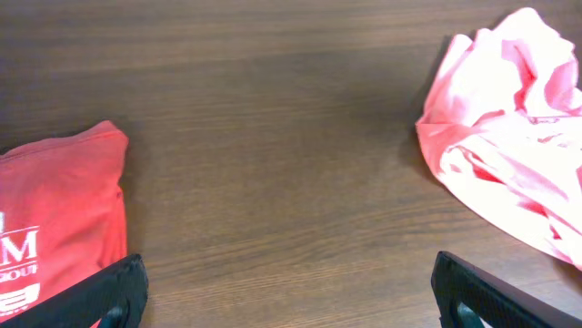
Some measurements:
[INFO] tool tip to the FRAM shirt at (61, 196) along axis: 166 millimeters
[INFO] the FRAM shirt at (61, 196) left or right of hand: left
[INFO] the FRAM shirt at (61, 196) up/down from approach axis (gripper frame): down 78 millimeters
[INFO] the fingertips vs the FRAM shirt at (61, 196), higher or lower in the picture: lower
